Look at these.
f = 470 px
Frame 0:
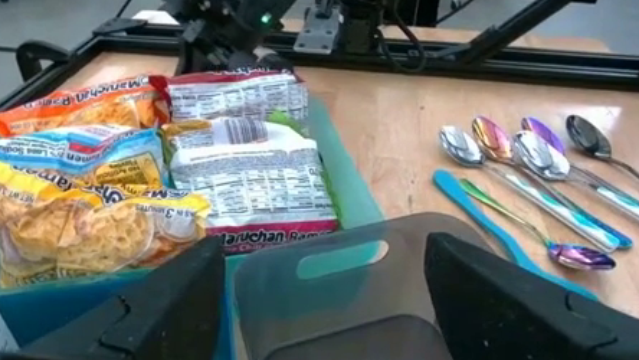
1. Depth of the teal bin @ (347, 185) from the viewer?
Approximately 33.0 centimetres.
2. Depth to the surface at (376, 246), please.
Approximately 28.1 centimetres.
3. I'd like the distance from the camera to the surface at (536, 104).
Approximately 56.2 centimetres.
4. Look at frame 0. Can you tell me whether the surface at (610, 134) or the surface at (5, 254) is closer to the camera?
The surface at (5, 254).
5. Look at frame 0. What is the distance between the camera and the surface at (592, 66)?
Approximately 61.6 centimetres.
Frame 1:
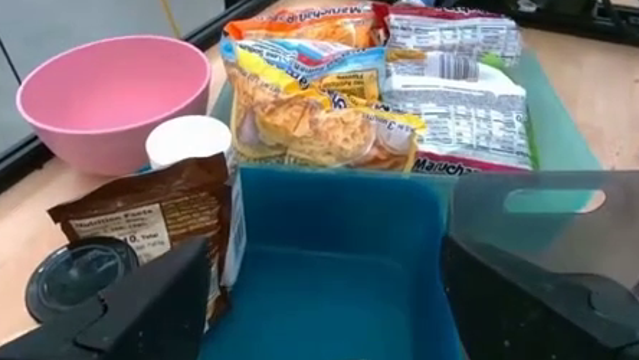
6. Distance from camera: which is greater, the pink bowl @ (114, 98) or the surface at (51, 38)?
The surface at (51, 38).
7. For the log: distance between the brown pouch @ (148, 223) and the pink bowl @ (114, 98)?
Approximately 25.1 centimetres.
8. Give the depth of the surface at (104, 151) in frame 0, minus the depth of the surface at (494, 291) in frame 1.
19.8 centimetres.
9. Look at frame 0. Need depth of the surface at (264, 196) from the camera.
Approximately 32.4 centimetres.
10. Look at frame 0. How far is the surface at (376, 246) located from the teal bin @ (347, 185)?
Approximately 6.3 centimetres.
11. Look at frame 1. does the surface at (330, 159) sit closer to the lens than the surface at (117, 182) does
No.
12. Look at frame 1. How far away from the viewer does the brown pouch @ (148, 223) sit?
Approximately 21.2 centimetres.
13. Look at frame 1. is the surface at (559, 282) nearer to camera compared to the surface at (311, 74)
Yes.
